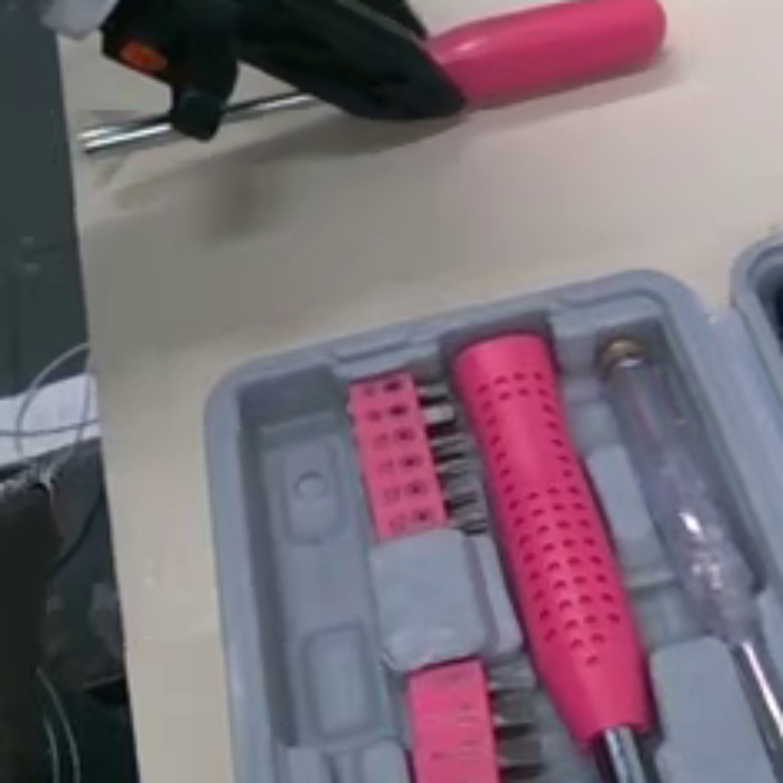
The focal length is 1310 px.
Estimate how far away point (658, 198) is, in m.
0.365
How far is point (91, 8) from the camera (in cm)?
32.9
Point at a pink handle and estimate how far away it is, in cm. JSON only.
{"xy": [564, 578], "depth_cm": 27.5}
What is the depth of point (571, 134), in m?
0.388
